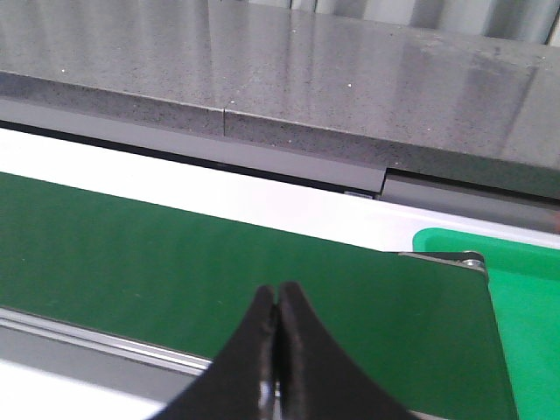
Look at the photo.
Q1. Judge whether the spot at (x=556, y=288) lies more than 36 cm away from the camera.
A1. Yes.

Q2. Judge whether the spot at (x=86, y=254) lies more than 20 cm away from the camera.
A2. Yes.

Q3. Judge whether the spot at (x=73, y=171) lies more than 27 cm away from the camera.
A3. Yes.

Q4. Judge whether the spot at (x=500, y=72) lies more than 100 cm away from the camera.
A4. No.

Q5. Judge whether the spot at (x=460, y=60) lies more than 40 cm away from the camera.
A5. Yes.

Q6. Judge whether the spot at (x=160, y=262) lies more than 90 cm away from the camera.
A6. No.

